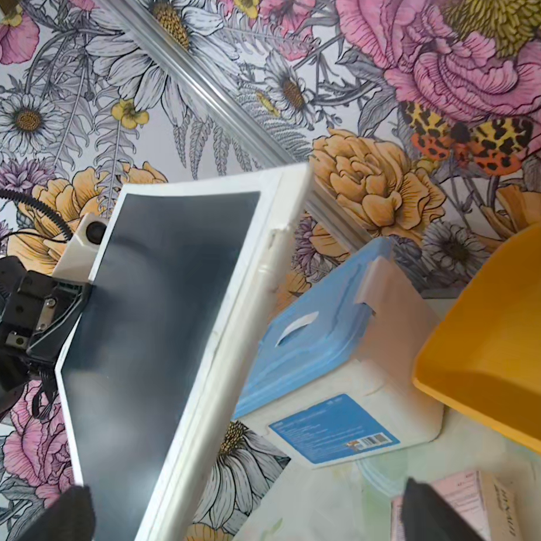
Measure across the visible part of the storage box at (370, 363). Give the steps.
Actual size ≈ 31.3 cm
Edges: (270, 440), (435, 314)
Apparent size = sqrt((435 - 270)^2 + (440 - 314)^2) = 208 px
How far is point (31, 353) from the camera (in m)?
0.338
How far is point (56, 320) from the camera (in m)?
0.336
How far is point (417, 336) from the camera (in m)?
0.525
